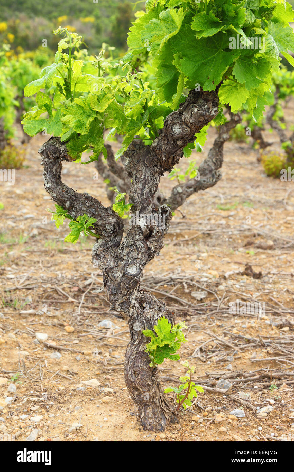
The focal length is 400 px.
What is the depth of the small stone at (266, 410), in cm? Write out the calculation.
Opposite edges: (257, 413), (274, 408)
Actual size ≈ 11.7 cm
Apparent size = √((274 − 257)² + (413 − 408)²) = 18 px
Depth = focal length × actual size / apparent size = 400 × 11.7 / 18 = 260.0 cm
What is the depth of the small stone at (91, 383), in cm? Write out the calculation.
Opposite edges: (80, 383), (100, 383)
Actual size ≈ 14.7 cm
Apparent size = 100 − 80 = 20 px
Depth = focal length × actual size / apparent size = 400 × 14.7 / 20 = 294.0 cm
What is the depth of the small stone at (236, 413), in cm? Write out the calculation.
Opposite edges: (230, 411), (245, 416)
Actual size ≈ 10.5 cm
Apparent size = √((245 − 230)² + (416 − 411)²) = 16 px
Depth = focal length × actual size / apparent size = 400 × 10.5 / 16 = 262.5 cm
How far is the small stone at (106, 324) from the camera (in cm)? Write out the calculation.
Opposite edges: (99, 322), (114, 326)
Actual size ≈ 15.5 cm
Apparent size = √((114 − 99)² + (326 − 322)²) = 16 px
Depth = focal length × actual size / apparent size = 400 × 15.5 / 16 = 387.5 cm
